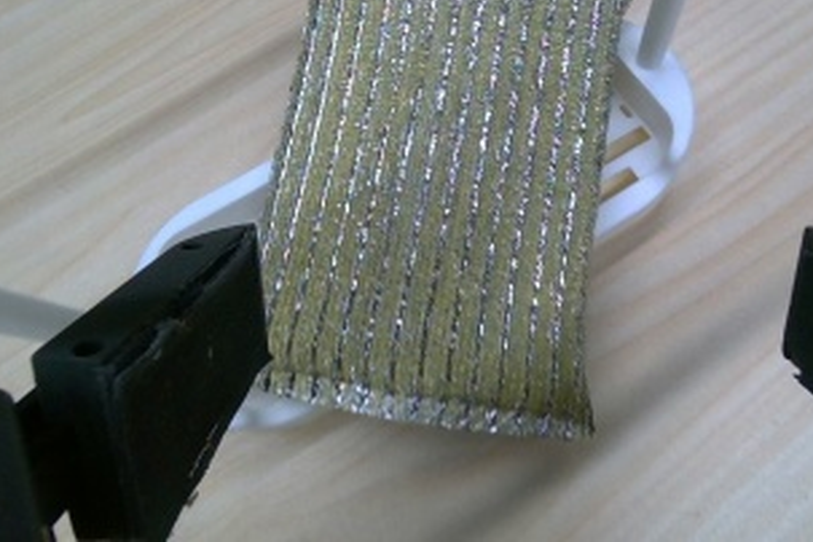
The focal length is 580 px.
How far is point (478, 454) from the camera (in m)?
0.16
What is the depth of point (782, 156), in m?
0.18
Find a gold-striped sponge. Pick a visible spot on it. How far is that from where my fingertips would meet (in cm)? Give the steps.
Where the fingertips would meet: pixel (522, 259), depth ≈ 11.4 cm
Gold-striped sponge: pixel (427, 226), depth ≈ 14.9 cm
Ahead = object depth − fingertip depth = 14.9 − 11.4 = 3.5 cm
Right of the fingertips ≈ -2.1 cm
Down from the fingertips ≈ -0.6 cm
Total distance = √(ahead² + right² + down²) = √(3.5² + (-2.1)² + (-0.6)²) = 4.1 cm
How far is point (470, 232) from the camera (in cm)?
14.8
